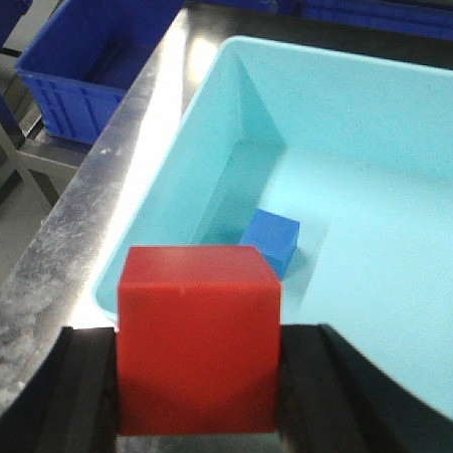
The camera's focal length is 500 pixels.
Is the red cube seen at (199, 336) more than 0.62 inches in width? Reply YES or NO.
YES

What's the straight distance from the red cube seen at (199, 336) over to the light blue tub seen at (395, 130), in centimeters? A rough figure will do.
about 33 centimeters

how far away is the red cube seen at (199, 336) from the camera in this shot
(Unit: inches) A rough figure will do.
about 4 inches

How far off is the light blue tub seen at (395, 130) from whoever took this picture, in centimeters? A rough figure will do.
about 38 centimeters

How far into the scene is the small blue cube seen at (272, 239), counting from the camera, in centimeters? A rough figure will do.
about 35 centimeters

